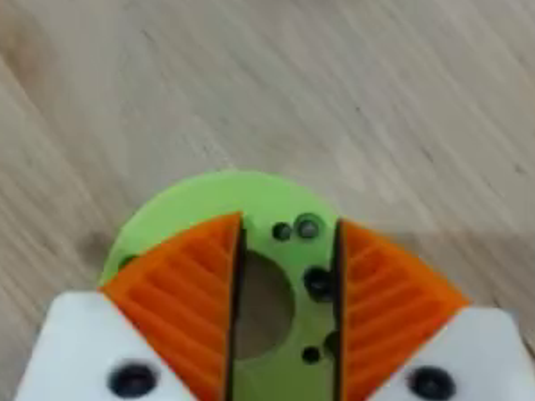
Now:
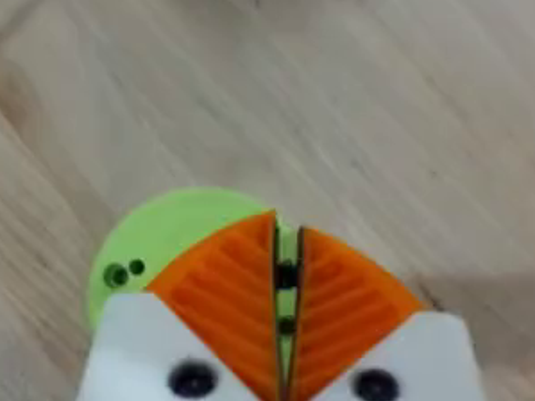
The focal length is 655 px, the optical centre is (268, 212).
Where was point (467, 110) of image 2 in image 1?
out of view
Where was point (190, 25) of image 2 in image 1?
out of view
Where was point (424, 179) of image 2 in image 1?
[506, 176]
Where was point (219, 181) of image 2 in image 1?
[260, 163]
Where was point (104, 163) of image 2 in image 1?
[126, 134]
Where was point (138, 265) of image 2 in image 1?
hidden
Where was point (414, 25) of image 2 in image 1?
out of view
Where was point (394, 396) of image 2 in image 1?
on the gripper
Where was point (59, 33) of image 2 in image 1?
out of view
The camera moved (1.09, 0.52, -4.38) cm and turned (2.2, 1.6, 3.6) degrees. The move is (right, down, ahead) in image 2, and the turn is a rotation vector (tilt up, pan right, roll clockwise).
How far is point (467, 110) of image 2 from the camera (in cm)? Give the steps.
Same point in image 1: out of view, so can't triangulate
Estimated depth ≈ 28.3 cm
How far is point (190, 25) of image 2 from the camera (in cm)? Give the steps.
Same point in image 1: out of view, so can't triangulate
Estimated depth ≈ 29.0 cm
